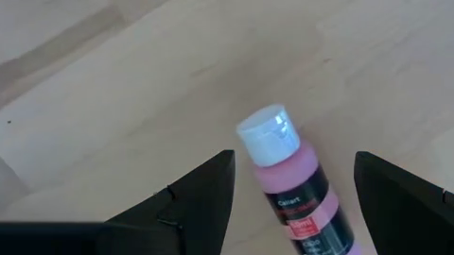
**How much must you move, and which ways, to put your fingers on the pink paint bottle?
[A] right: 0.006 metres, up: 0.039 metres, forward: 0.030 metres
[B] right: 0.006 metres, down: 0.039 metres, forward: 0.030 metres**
B

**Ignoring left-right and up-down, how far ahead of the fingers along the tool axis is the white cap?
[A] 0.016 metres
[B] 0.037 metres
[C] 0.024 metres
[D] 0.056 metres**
B

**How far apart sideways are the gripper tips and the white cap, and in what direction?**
Left: 0.009 metres

